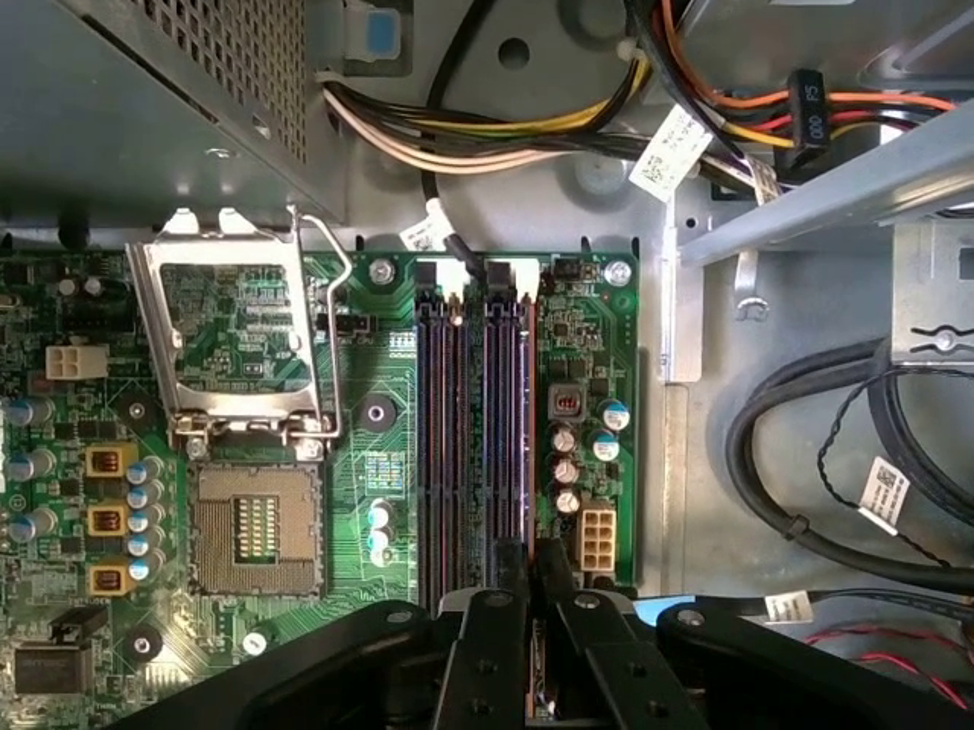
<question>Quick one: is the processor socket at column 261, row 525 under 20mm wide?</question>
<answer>no</answer>
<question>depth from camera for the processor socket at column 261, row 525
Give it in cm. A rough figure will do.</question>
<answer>19cm</answer>
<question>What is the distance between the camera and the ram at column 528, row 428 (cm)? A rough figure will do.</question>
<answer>17cm</answer>
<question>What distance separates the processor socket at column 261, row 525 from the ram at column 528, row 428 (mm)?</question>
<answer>90mm</answer>
